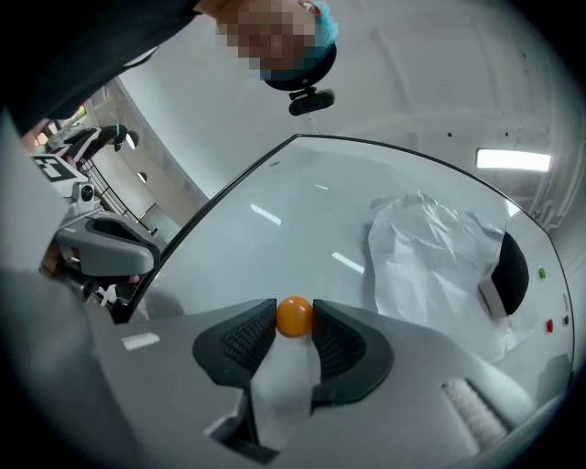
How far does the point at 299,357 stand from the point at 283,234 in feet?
0.393

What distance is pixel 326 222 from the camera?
0.161 meters

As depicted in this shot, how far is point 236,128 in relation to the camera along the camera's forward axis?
6.101 ft

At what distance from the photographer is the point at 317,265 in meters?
0.129

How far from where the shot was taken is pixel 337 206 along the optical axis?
17.4 cm

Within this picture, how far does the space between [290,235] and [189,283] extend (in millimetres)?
129

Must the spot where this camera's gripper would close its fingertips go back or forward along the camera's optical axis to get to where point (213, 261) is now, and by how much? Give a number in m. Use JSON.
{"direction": "forward", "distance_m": 0.038}

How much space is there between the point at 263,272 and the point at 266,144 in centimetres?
264.6

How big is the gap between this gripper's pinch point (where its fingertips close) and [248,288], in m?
0.040

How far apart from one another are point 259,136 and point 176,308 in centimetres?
264.6

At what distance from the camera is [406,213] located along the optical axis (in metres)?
0.132

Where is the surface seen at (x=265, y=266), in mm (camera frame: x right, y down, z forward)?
(-30, 34, 136)

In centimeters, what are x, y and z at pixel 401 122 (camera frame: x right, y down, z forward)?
(150.3, -155.2, 134.0)

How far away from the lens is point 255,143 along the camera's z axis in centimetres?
214.0

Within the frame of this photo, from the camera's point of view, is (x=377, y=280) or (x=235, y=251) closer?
(x=377, y=280)

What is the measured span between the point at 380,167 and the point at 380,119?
7.212 ft

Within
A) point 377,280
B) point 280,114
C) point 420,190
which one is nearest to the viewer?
point 377,280

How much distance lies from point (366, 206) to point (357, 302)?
121 mm

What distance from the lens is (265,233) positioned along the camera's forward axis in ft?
0.530

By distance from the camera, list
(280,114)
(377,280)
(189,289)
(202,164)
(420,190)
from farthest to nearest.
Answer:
(202,164) → (280,114) → (420,190) → (189,289) → (377,280)

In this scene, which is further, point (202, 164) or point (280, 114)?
point (202, 164)

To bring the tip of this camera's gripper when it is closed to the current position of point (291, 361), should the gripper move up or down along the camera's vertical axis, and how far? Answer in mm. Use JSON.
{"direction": "down", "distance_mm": 43}

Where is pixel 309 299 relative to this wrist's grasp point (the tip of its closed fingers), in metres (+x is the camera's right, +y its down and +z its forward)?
(0.019, 0.004, 0.005)

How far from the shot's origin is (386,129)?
152.1cm

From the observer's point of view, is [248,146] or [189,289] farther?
[248,146]

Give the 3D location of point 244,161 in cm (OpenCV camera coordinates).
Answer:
(-91.4, -130.0, 229.9)

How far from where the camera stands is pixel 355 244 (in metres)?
0.138
